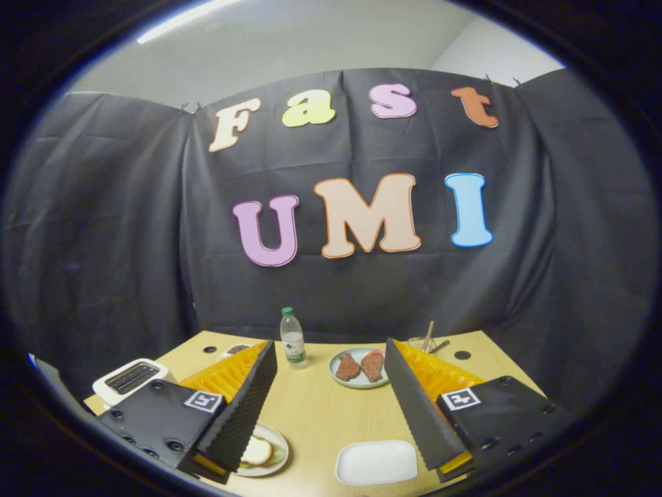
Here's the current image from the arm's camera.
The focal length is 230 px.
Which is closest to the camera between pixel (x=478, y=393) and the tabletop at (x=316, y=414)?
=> pixel (x=478, y=393)
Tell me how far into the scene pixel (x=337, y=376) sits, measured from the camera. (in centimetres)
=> 52.0
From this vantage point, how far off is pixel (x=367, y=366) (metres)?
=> 0.556
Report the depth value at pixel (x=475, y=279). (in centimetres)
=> 73.4
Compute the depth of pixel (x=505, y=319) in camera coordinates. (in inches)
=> 27.4
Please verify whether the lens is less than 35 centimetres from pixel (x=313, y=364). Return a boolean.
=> False
